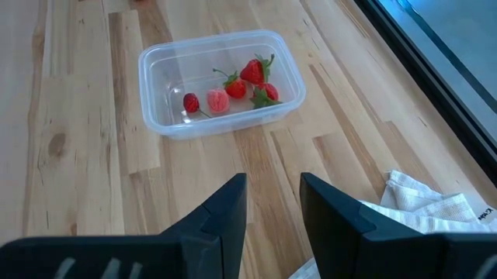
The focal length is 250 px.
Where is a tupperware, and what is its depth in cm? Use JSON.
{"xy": [176, 63], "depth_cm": 31.3}
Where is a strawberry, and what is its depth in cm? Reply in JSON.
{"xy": [256, 72], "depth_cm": 33.2}
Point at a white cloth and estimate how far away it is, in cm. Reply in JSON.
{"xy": [433, 212], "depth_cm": 25.5}
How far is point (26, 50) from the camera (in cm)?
34.0
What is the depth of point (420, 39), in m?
1.312
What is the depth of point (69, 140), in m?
0.285
